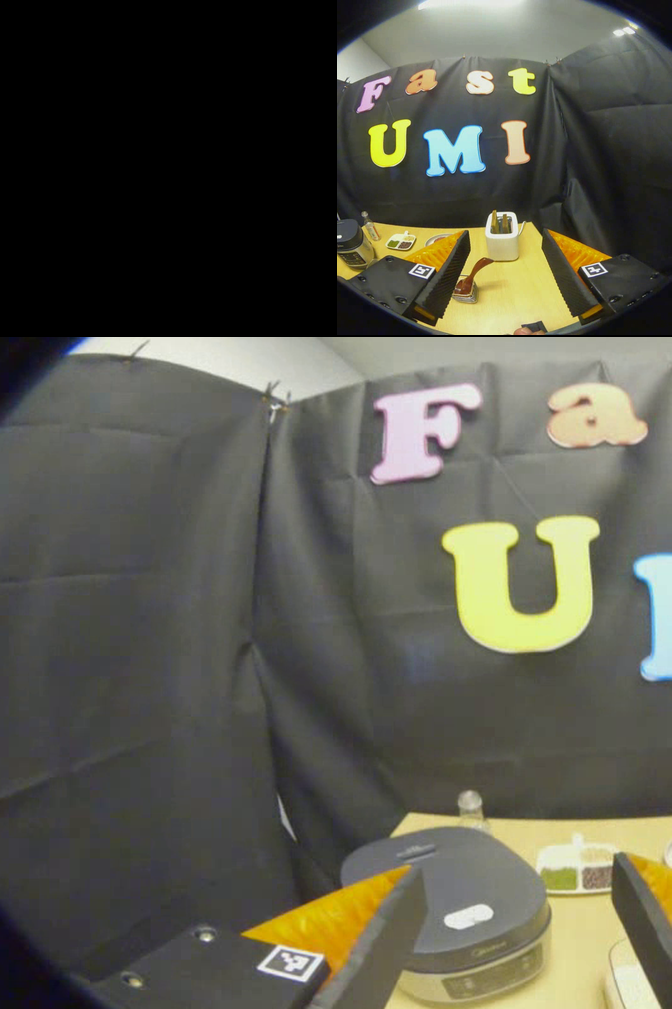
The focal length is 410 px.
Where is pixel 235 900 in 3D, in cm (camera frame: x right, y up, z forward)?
(-35.5, -66.7, 93.5)

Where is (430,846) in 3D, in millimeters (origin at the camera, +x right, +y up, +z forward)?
(123, -305, 566)

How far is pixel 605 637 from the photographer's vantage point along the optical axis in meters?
0.751

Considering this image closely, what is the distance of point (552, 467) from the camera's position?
30.12 inches

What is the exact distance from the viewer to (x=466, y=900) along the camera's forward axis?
410mm

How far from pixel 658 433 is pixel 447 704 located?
0.966 m

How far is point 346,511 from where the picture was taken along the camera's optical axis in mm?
1048

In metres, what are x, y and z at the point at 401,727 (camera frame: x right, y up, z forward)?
(0.166, -0.158, 1.024)

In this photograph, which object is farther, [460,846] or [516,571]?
[516,571]

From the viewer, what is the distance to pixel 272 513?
113.6 centimetres

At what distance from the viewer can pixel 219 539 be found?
1.068m

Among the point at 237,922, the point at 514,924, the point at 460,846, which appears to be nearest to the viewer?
the point at 514,924

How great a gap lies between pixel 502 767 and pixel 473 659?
1.020ft

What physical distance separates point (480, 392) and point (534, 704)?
1.001m

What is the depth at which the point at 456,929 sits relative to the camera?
36.0cm

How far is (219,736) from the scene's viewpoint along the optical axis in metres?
1.037

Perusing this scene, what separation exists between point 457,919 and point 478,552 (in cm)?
86.0

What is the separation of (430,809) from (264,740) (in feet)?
1.649

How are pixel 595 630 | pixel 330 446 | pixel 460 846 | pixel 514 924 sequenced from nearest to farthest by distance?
pixel 514 924, pixel 460 846, pixel 595 630, pixel 330 446

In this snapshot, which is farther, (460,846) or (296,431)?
(296,431)

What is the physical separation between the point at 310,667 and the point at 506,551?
1.996ft

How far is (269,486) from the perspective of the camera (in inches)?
45.20

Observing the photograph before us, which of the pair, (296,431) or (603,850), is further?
(296,431)
